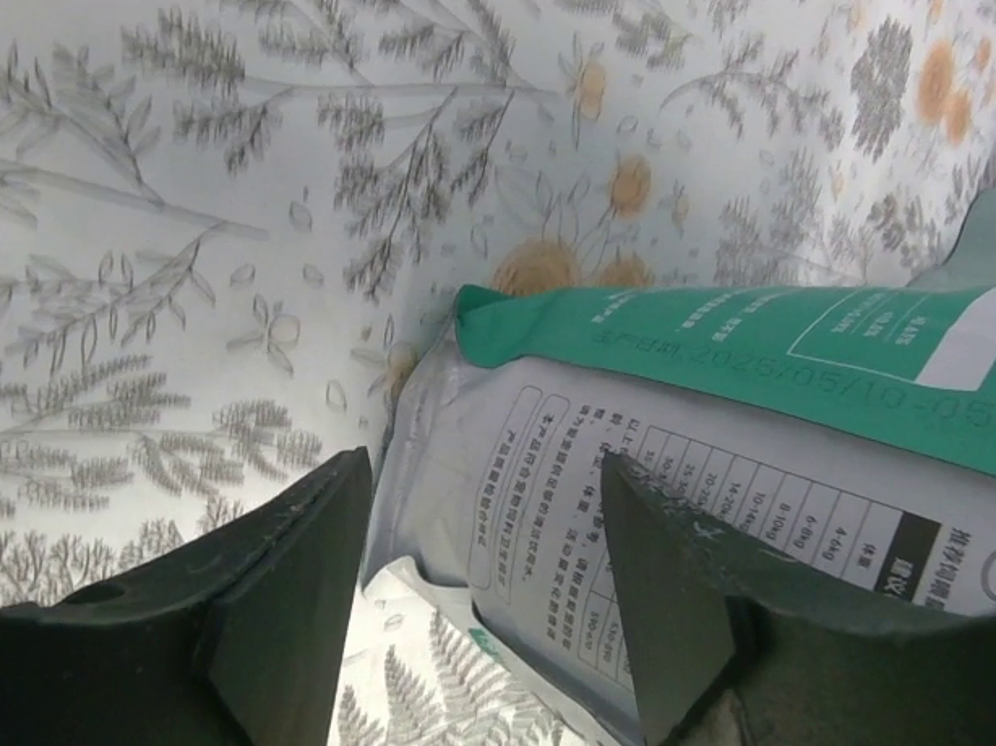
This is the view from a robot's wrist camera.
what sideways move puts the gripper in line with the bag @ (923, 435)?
right by 2.9 inches
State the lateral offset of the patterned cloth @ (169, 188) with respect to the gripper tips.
left by 2.8 inches
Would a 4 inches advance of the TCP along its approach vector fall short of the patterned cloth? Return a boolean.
false
